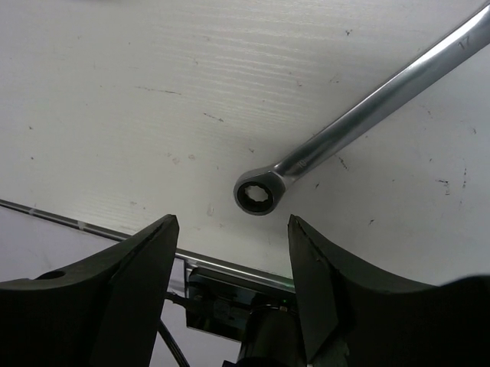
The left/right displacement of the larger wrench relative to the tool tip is one hundred twenty-four millimetres to the right.
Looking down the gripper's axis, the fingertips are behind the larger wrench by seventy-nine millimetres.
